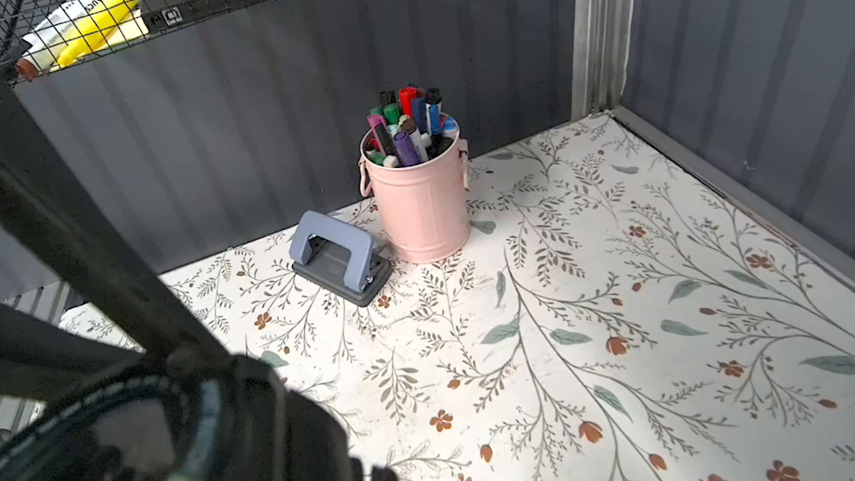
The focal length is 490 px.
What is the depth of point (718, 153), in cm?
52.0
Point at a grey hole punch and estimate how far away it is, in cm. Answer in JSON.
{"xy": [337, 260], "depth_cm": 51.7}
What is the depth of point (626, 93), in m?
0.641
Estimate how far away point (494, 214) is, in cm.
52.9
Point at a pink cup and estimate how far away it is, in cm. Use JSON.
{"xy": [419, 193], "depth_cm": 45.2}
